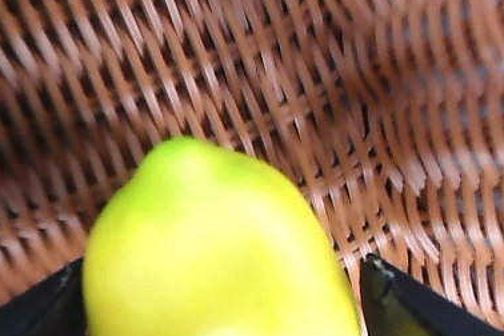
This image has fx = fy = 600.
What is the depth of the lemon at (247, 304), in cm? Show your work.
True span ~ 5.2 cm
Opposite edges: (86, 304), (355, 304)
Span in pixels = 355 - 86 = 269 px
Distance from the camera = focal length * true span / span in pixels = 600 * 5.2 / 269 = 11.6 cm
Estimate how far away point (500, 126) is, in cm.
13.7
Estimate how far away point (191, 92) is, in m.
0.159
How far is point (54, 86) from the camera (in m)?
0.153
